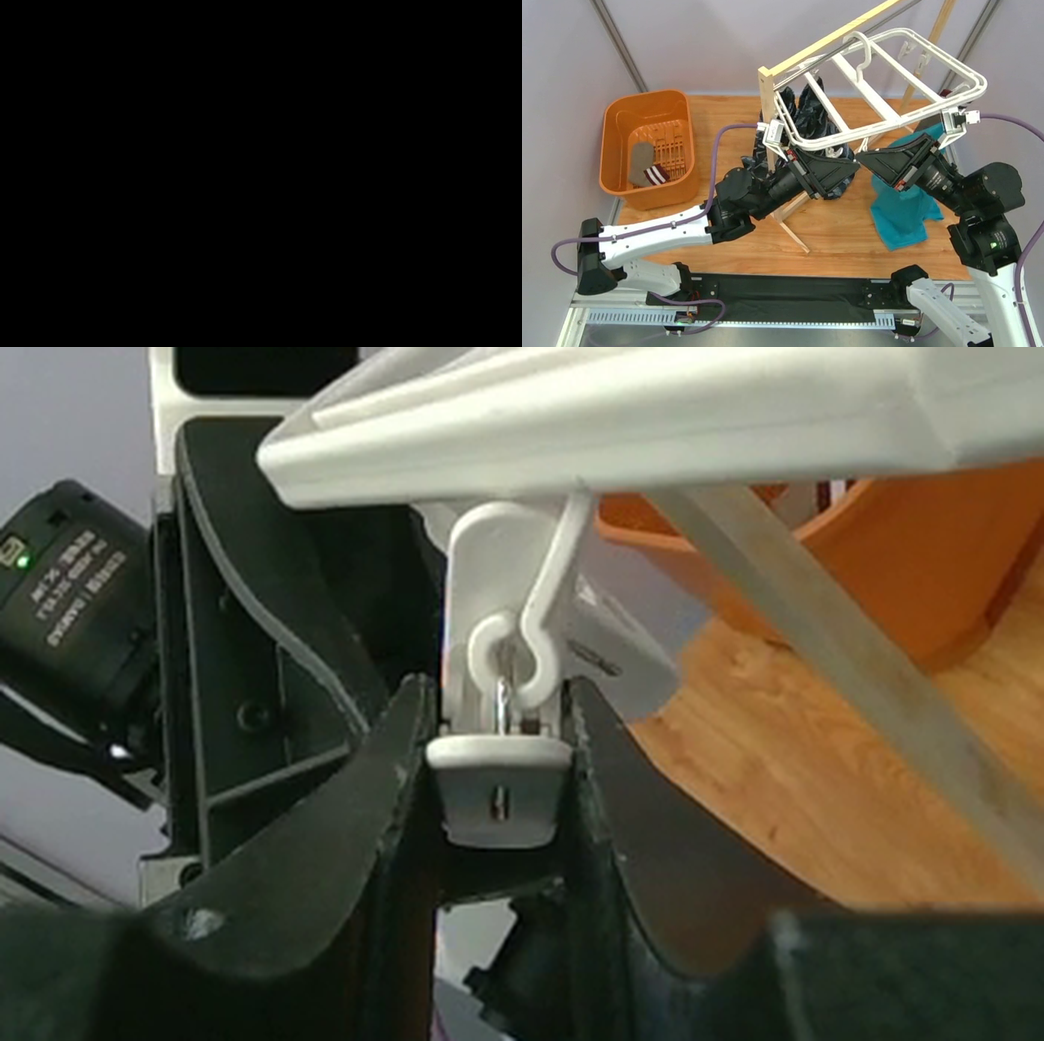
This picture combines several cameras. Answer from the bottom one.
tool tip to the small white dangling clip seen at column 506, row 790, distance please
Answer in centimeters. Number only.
2.7
